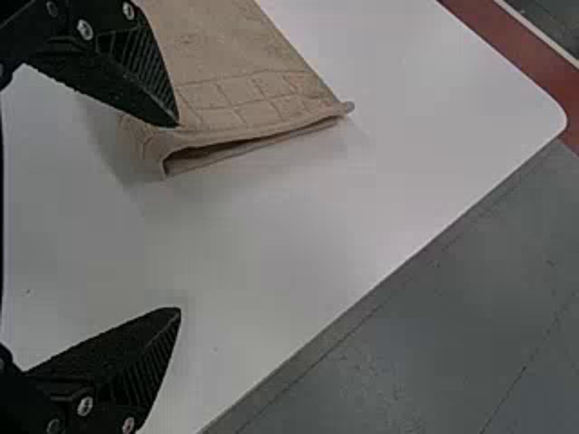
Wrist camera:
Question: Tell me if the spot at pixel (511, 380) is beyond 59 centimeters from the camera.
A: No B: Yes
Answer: B

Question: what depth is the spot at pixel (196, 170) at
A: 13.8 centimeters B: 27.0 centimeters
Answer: B

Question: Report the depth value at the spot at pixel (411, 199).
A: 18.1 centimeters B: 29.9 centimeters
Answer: B

